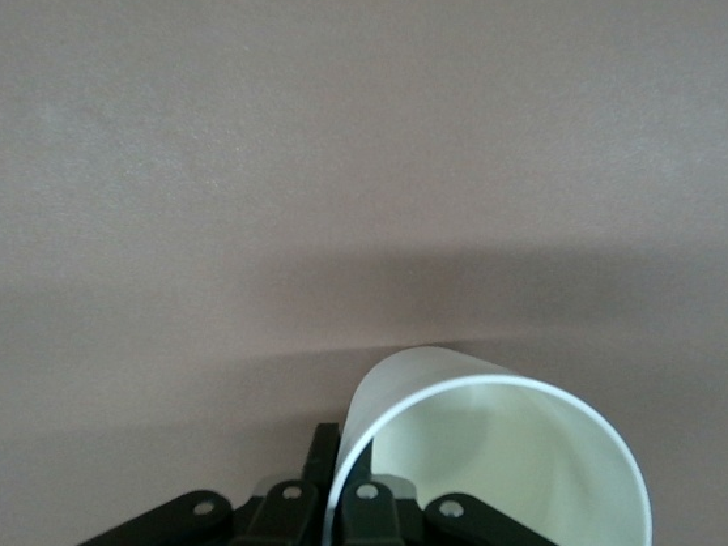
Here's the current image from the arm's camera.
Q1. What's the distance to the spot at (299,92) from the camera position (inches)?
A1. approx. 7.4 inches

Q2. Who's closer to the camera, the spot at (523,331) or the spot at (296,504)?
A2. the spot at (296,504)

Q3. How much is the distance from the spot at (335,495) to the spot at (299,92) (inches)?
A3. approx. 5.5 inches

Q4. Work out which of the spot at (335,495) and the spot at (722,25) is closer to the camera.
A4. the spot at (335,495)

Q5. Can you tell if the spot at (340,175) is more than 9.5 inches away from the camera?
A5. no

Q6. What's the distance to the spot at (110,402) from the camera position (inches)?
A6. approx. 7.6 inches

